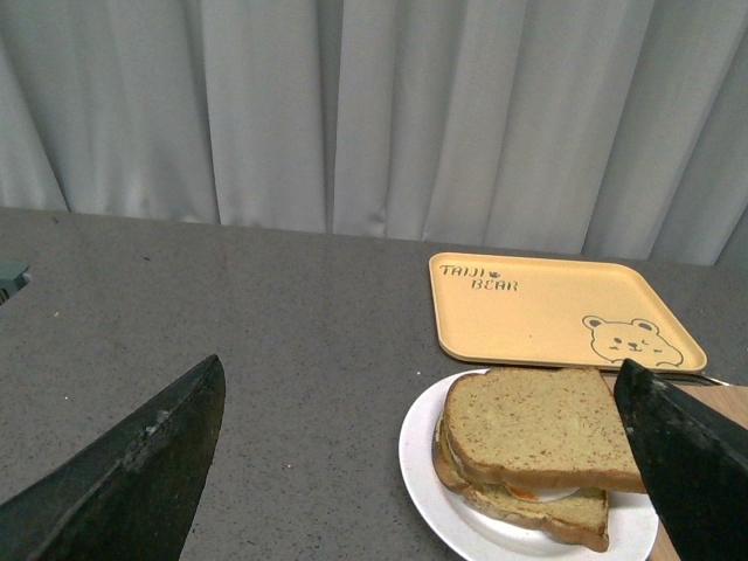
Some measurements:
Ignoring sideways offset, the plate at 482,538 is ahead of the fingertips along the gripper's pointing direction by 5 inches.
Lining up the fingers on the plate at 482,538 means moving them 3 inches right and 10 inches down.
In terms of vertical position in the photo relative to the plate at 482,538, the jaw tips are further up.
